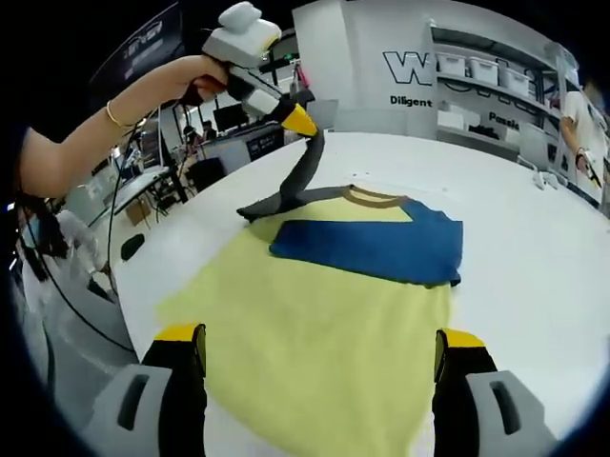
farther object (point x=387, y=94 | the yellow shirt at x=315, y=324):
point x=387, y=94
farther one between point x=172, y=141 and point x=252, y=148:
point x=172, y=141
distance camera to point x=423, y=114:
1.86 metres
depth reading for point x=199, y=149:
2.33 metres
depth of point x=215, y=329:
0.21 metres
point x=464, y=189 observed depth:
0.38 metres
